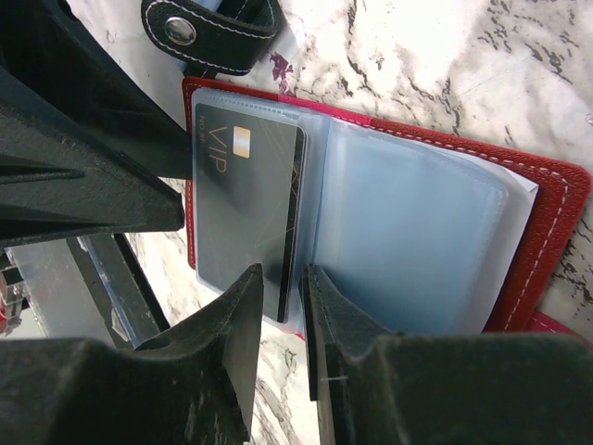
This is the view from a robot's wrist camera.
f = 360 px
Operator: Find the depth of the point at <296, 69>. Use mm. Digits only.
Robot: 131
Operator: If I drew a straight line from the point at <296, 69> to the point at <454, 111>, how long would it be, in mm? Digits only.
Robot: 59
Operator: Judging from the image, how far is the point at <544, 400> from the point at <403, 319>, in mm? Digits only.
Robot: 87
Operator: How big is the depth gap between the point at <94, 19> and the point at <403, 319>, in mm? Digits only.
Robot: 108
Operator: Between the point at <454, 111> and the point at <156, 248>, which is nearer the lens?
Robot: point at <454, 111>
